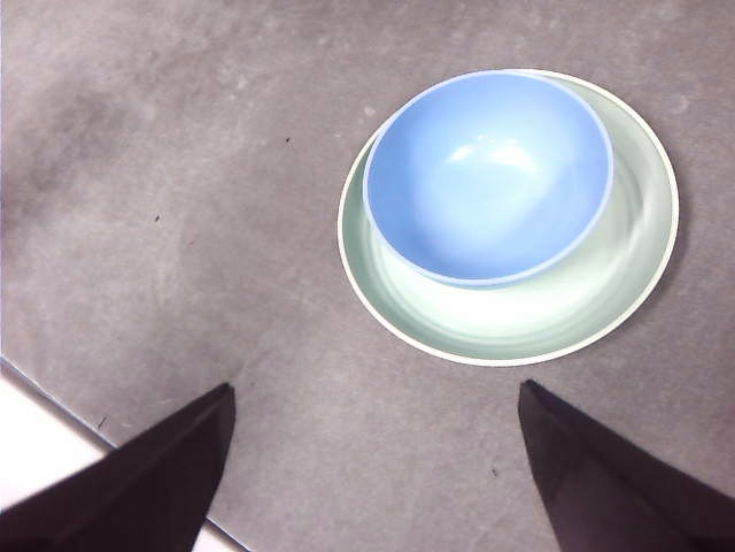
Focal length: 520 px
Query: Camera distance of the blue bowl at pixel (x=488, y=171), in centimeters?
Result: Estimated at 36.1 centimeters.
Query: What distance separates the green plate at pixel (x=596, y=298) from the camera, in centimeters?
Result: It's roughly 30.1 centimeters from the lens.
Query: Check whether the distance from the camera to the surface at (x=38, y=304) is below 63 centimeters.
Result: yes
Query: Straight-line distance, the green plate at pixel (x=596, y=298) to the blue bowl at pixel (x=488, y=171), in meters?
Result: Somewhere around 0.115 meters.
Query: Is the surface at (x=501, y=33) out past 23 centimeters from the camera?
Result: yes
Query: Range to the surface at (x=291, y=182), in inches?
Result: Estimated at 15.7 inches.
